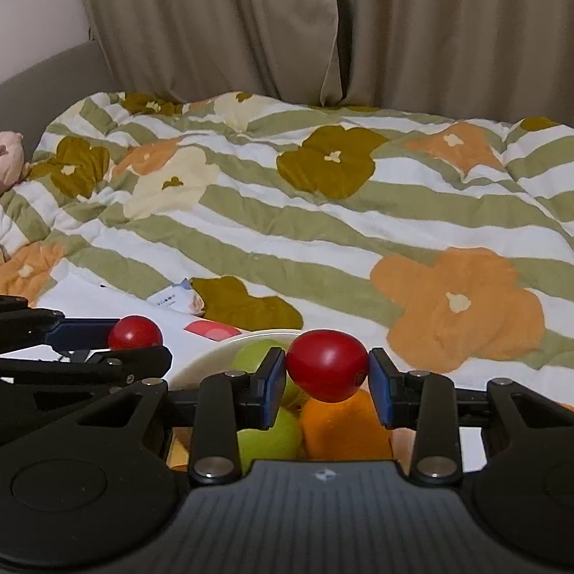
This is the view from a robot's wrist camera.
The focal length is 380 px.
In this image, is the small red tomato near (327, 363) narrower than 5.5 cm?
yes

